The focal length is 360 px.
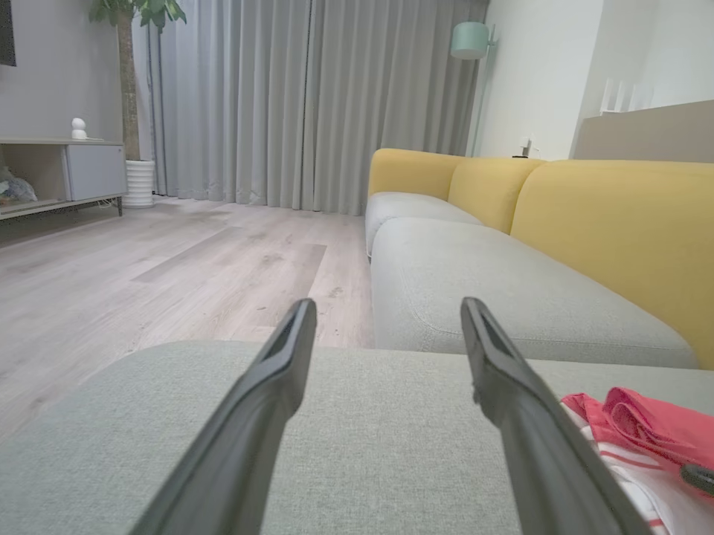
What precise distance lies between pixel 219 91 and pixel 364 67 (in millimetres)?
1309

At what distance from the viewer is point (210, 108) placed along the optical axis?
3.397 meters

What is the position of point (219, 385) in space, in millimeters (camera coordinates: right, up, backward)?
(-129, -111, -347)

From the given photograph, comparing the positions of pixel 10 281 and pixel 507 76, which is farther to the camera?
pixel 507 76

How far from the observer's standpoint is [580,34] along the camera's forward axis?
66.40 inches

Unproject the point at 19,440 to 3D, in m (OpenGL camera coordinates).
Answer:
(-0.259, -0.133, -0.281)

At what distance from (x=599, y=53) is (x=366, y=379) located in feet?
6.399

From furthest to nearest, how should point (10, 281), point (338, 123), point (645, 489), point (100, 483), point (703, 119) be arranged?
point (338, 123), point (10, 281), point (703, 119), point (100, 483), point (645, 489)

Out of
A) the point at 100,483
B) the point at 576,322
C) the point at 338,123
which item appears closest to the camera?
the point at 100,483

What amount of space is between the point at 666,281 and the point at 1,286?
2081mm

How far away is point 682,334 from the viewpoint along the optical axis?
2.192 ft

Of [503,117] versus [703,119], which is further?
[503,117]

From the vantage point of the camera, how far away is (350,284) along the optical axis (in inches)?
67.75

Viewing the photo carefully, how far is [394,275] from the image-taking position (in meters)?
0.900

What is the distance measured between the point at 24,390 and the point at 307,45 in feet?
10.769

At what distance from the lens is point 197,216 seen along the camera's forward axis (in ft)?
9.348

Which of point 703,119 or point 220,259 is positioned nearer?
point 703,119

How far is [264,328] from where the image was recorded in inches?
48.35

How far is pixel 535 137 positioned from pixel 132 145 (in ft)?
9.259

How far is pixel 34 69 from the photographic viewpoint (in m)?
2.170

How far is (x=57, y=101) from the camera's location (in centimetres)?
235.5

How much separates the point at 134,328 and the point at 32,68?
79.31 inches

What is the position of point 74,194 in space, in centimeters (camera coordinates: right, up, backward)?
(-159.0, 41.2, -215.2)
